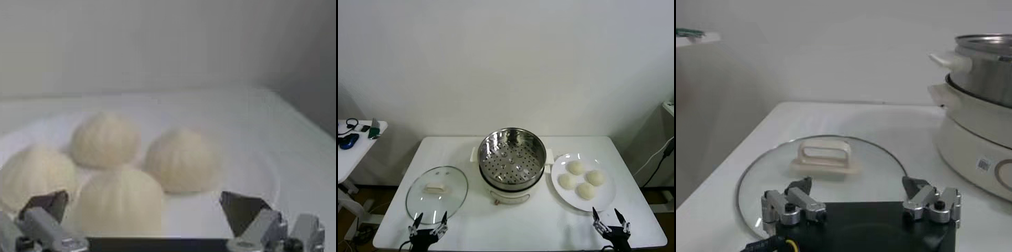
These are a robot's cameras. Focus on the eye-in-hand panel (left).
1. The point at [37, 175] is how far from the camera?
37.4 cm.
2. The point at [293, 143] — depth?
55.2 cm.
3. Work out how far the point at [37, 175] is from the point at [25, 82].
33.9 cm.
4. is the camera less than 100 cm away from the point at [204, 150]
Yes.
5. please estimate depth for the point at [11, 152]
45.6 cm.
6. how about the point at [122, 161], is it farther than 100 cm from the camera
No.
